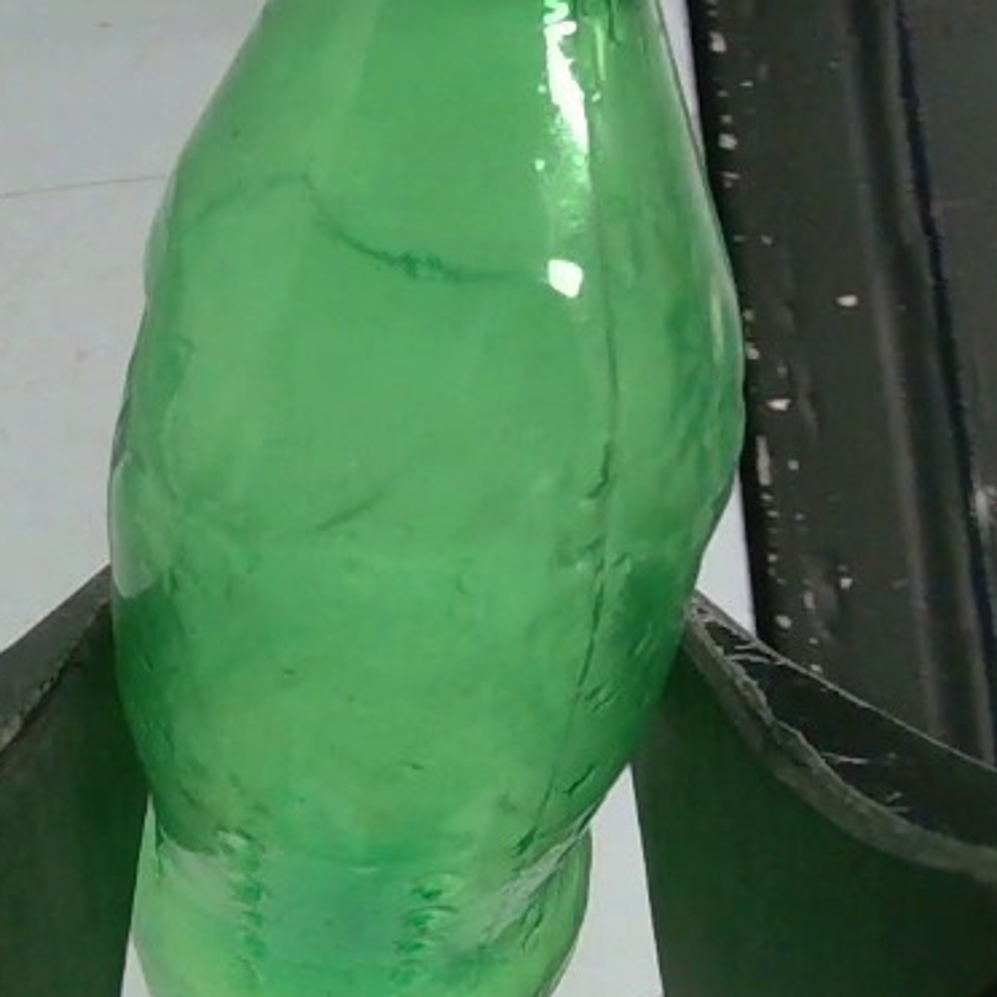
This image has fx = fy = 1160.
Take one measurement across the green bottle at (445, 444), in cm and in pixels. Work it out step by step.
True size ≈ 5.5 cm
Opposite edges: (116, 444), (738, 444)
Size in the image = 738 - 116 = 622 px
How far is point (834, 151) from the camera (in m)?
0.353
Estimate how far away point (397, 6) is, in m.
0.082
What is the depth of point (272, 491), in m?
0.089
